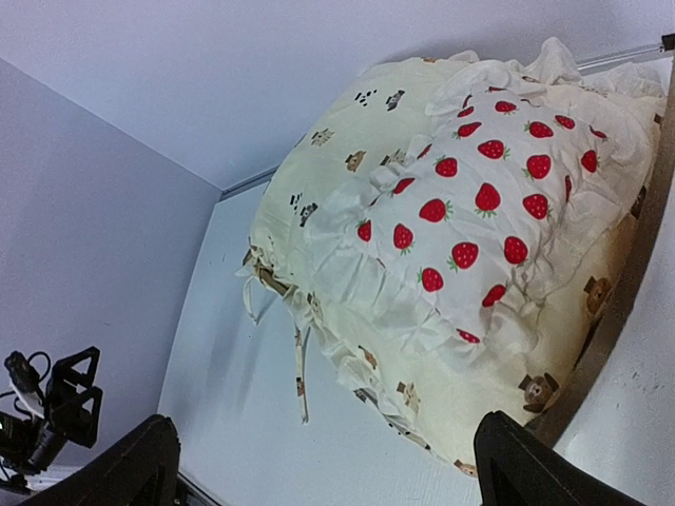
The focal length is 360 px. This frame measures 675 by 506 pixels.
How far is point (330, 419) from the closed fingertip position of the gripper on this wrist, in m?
0.412

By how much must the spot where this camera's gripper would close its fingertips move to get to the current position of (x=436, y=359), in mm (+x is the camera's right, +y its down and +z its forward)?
(74, 21, 143)

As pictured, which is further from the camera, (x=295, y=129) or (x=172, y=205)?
(x=172, y=205)

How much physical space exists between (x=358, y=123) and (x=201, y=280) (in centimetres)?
63.6

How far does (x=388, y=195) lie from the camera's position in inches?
10.10

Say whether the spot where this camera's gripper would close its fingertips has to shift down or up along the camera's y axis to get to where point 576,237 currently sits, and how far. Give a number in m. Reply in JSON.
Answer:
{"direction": "up", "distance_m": 0.063}

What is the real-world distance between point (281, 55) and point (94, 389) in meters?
0.578

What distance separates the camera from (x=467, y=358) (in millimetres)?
211

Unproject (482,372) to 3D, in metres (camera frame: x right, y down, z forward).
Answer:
(0.102, 0.080, 0.221)

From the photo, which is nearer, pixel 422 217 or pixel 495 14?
pixel 422 217

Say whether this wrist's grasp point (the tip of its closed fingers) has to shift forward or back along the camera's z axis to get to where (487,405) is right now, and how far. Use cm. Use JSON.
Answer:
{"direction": "forward", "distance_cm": 12.1}

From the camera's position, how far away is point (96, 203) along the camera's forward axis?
773 millimetres

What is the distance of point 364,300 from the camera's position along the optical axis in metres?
0.266

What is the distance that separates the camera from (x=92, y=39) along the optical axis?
1.722ft

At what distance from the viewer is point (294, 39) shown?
0.512m

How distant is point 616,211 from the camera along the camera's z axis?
18.7 cm

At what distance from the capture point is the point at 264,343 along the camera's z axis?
24.65 inches

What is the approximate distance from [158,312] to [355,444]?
2.174 ft

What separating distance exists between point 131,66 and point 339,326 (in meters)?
0.667

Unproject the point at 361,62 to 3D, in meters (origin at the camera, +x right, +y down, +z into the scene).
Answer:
(0.050, -0.313, 0.536)

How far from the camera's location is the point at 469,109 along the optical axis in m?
0.253

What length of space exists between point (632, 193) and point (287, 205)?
379 millimetres

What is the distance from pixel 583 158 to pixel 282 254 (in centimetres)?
34.8

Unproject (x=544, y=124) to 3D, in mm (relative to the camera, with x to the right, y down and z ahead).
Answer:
(143, -86, 203)

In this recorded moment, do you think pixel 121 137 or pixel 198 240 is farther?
pixel 198 240

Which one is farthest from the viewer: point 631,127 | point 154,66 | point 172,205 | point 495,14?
point 172,205

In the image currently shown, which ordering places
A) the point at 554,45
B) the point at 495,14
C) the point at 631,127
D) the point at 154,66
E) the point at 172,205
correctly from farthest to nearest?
the point at 172,205
the point at 154,66
the point at 495,14
the point at 554,45
the point at 631,127
